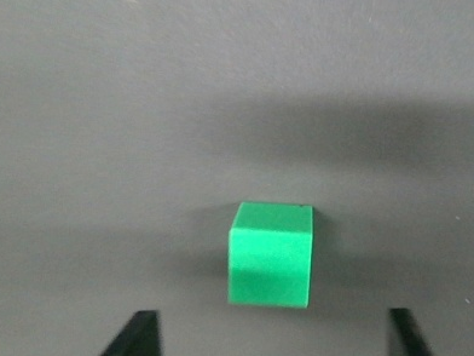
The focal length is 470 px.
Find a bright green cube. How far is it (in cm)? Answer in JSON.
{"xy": [270, 237], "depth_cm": 18.9}
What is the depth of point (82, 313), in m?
0.242
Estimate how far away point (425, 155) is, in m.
0.217
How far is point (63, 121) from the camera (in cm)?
21.6
